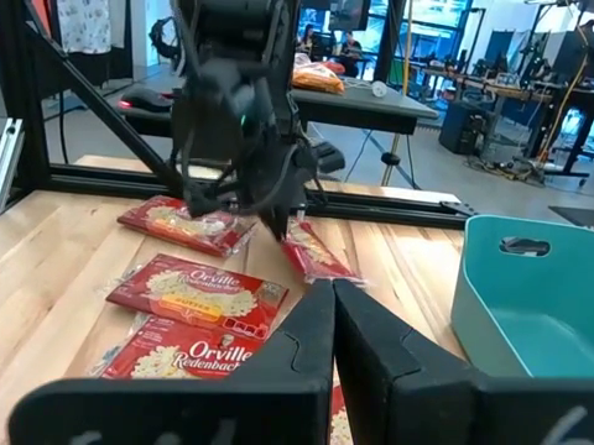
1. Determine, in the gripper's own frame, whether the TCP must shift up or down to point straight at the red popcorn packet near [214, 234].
down
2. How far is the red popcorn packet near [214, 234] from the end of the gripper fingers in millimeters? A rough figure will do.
449
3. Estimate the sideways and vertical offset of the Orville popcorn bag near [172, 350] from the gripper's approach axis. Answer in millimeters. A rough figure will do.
119 to the left, then 168 down
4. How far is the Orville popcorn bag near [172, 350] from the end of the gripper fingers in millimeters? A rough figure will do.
280
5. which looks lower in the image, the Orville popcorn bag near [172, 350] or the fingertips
the Orville popcorn bag near [172, 350]
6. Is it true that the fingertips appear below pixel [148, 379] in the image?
no
